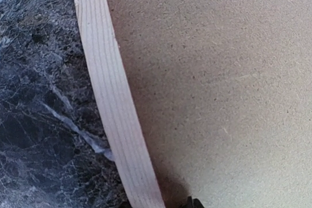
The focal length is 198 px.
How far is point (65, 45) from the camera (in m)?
0.10
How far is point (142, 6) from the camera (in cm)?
9.3
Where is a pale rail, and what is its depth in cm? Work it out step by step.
Pixel: (111, 97)
Edge pixels: (99, 109), (133, 100)
Size in the image = √((133 − 99)² + (109 − 100)²) = 35 px
Real size ≈ 1.6 cm
Depth = focal length × real size / size in the image = 198 × 1.6 / 35 = 9.1 cm
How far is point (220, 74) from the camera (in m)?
0.10
